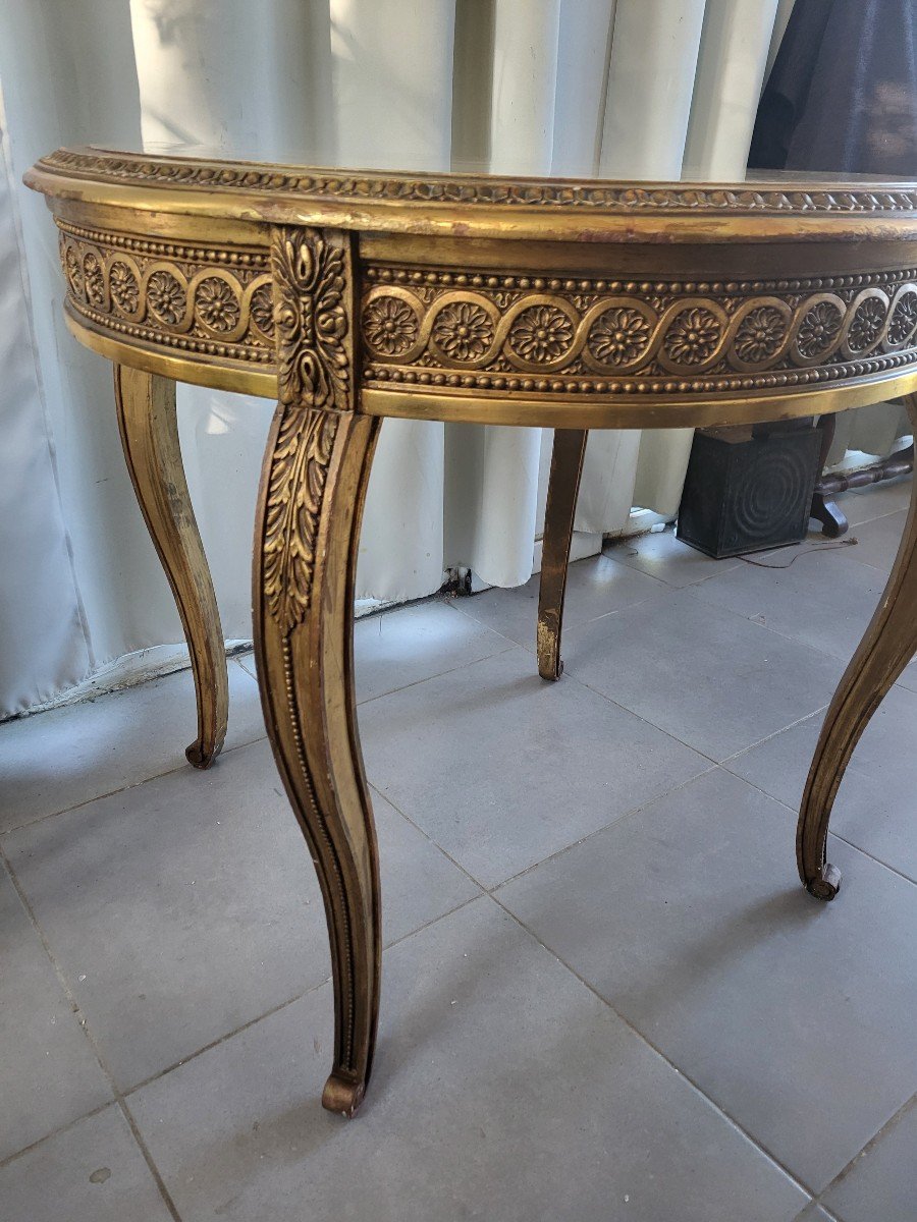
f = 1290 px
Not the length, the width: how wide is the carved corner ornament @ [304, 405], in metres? ~0.051m
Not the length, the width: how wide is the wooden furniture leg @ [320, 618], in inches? ~2.8in
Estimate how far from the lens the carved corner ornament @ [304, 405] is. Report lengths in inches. ~37.5in
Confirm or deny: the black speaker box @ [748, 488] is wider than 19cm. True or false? True
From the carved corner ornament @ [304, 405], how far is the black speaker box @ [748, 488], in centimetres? ~158.1cm
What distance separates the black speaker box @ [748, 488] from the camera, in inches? ~94.0in
